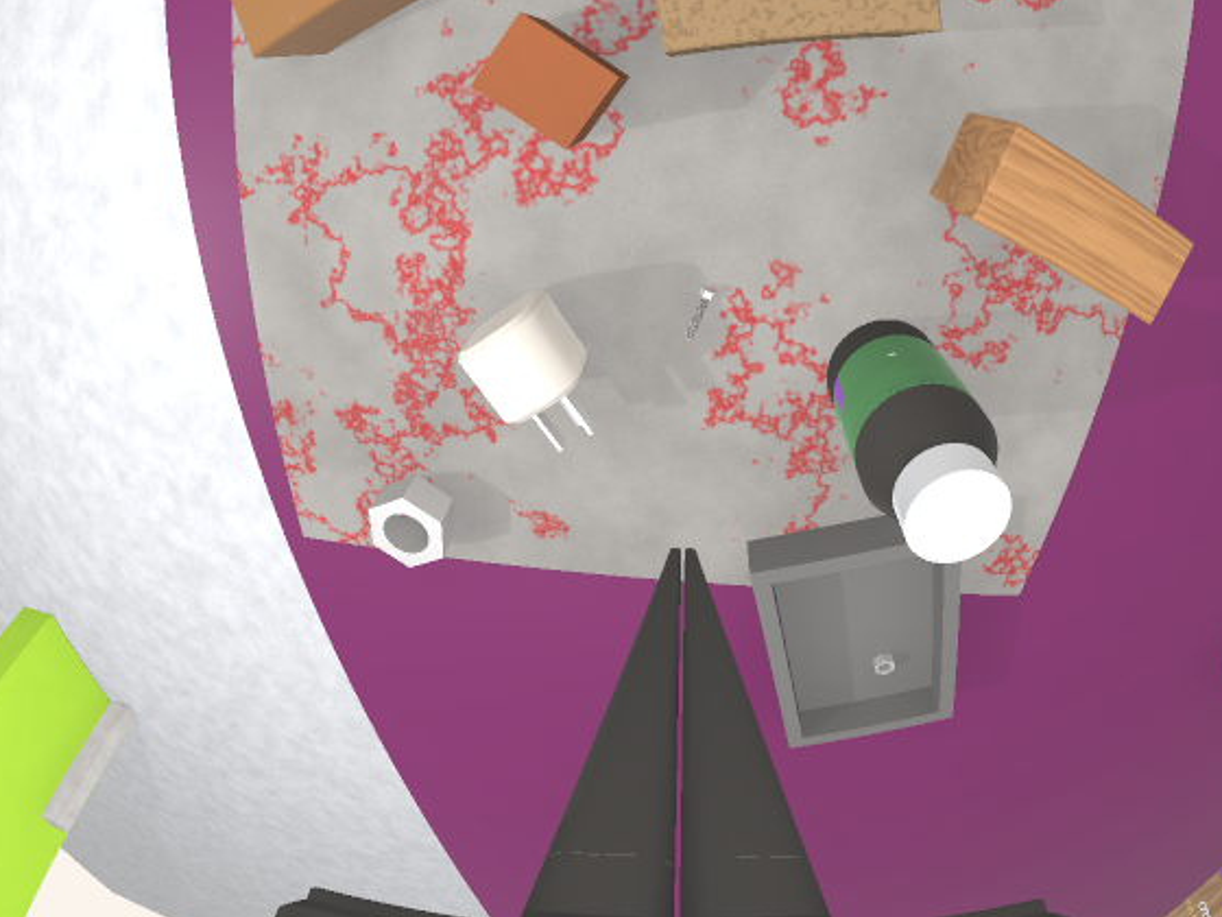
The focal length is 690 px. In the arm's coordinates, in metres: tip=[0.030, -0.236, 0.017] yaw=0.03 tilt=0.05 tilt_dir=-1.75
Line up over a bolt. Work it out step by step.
Bolt: pixel (705, 298)
Spot straight below the gripper: (689, 374)
Offset right in the picture ≈ 0.005 m
Offset up in the picture ≈ 0.031 m
Picture right, in the arm's axes = (cos(yaw), sin(yaw)) = (cos(0.03), sin(0.03)) = (1.000, 0.030)
Picture up, in the arm's axes = (-sin(yaw), cos(yaw)) = (-0.030, 1.000)
Move = offset right × picture right + offset up × picture up = 0.005 × (1.000, 0.030) + 0.031 × (-0.030, 1.000) = (0.004, 0.031) m
Goal = tip + move = (0.030, -0.236) + (0.004, 0.031) = (0.034, -0.205) m
Length of the move = √(0.004² + 0.031²) = 0.031 m
Lined up already (within 0.02 m)? 0.031 ≥ 0.02, so no
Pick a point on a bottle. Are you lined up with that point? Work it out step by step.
Bottle: pixel (919, 439)
Spot straight below the gripper: (689, 374)
Offset right in the picture ≈ 0.062 m
Offset up in the picture ≈ 0.016 m, ignoring height (the point only appears below the landing spot because of the viewpoint)
Picture right, in the arm's axes = (cos(yaw), sin(yaw)) = (cos(0.03), sin(0.03)) = (1.000, 0.030)
Picture up, in the arm's axes = (-sin(yaw), cos(yaw)) = (-0.030, 1.000)
Move = offset right × picture right + offset up × picture up = 0.062 × (1.000, 0.030) + 0.016 × (-0.030, 1.000) = (0.062, 0.018) m
Goal = tip + move = (0.030, -0.236) + (0.062, 0.018) = (0.092, -0.218) m
Length of the move = √(0.062² + 0.018²) = 0.065 m
Lined up (within 0.02 m)? 0.065 ≥ 0.02, so no
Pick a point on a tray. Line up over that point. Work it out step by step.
Tray: pixel (856, 629)
Spot straight below the gripper: (689, 374)
Offset right in the picture ≈ 0.080 m
Offset up in the picture ≈ -0.124 m
Picture right, in the arm's axes = (cos(yaw), sin(yaw)) = (cos(0.03), sin(0.03)) = (1.000, 0.030)
Picture up, in the arm's axes = (-sin(yaw), cos(yaw)) = (-0.030, 1.000)
Move = offset right × picture right + offset up × picture up = 0.080 × (1.000, 0.030) + (-0.124) × (-0.030, 1.000) = (0.084, -0.122) m
Goal = tip + move = (0.030, -0.236) + (0.084, -0.122) = (0.114, -0.358) m
Length of the move = √(0.084² + (-0.122)²) = 0.148 m
Lined up already (within 0.02 m)? 0.148 ≥ 0.02, so no
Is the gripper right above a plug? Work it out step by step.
Plug: pixel (529, 363)
Spot straight below the gripper: (689, 374)
Offset right in the picture ≈ -0.048 m
Offset up in the picture ≈ 0.019 m
Picture right, in the arm's axes = (cos(yaw), sin(yaw)) = (cos(0.03), sin(0.03)) = (1.000, 0.030)
Picture up, in the arm's axes = (-sin(yaw), cos(yaw)) = (-0.030, 1.000)
Move = offset right × picture right + offset up × picture up = -0.048 × (1.000, 0.030) + 0.019 × (-0.030, 1.000) = (-0.049, 0.018) m
Goal = tip + move = (0.030, -0.236) + (-0.049, 0.018) = (-0.019, -0.218) m
Length of the move = √((-0.049)² + 0.018²) = 0.052 m
Lined up (within 0.02 m)? 0.052 ≥ 0.02, so no
